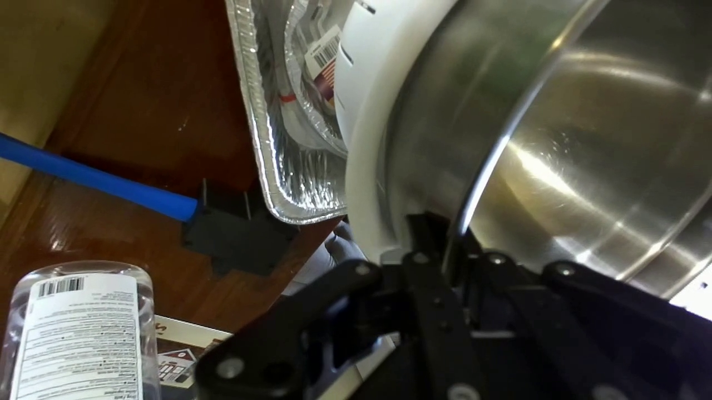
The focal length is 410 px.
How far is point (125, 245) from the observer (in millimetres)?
364

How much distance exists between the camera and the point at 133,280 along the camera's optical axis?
357mm

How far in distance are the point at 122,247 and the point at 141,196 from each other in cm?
7.7

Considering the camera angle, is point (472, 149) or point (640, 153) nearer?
point (472, 149)

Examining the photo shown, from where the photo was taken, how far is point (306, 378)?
3.54 inches

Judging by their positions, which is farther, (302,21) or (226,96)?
(226,96)

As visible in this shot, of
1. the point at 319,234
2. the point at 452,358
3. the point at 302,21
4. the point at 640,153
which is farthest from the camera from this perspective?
the point at 319,234

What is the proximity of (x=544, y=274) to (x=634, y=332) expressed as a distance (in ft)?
0.088

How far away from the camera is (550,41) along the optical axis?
115 millimetres

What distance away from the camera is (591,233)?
0.862 ft

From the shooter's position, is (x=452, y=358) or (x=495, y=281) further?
(x=495, y=281)

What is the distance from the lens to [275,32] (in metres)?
0.276

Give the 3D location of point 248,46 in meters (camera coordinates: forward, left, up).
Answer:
(0.236, 0.063, 0.090)

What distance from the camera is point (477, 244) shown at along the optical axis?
141mm

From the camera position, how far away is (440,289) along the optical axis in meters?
0.105

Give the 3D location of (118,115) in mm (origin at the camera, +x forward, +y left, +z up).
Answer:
(295, 173, 63)

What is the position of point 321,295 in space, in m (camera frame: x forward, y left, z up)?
(0.108, 0.010, -0.025)

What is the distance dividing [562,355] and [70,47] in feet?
1.085

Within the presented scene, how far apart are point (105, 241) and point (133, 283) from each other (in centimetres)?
4.3

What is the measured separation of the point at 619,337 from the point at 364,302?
6.6 cm

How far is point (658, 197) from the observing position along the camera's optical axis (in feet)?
0.821

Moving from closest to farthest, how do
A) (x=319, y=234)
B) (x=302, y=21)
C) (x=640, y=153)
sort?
(x=640, y=153), (x=302, y=21), (x=319, y=234)

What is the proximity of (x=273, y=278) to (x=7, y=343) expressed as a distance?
234mm
